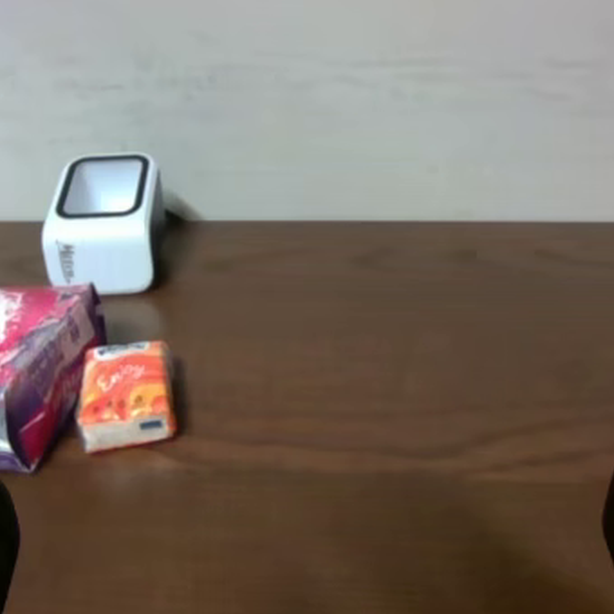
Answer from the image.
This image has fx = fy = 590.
1. I'm wondering whether the orange bar wrapper is less wide than 4.8 inches. True or false?
True
